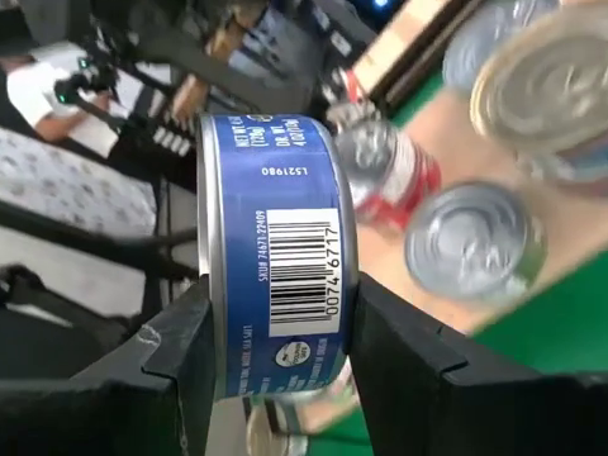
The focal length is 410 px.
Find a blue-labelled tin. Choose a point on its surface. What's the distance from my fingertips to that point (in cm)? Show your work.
Where the fingertips would meet: at (288, 295), depth ≈ 10.9 cm
Blue-labelled tin: at (278, 245), depth ≈ 9.2 cm
Forward = object depth − fingertip depth = 9.2 − 10.9 = -1.7 cm
Right of the fingertips ≈ -0.4 cm
Down from the fingertips ≈ -1.4 cm
Straight-line distance = √(forward² + right² + down²) = √((-1.7)² + (-0.4)² + (-1.4)²) = 2.2 cm
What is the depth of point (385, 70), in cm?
68.3
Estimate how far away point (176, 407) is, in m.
0.059
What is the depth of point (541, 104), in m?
0.211
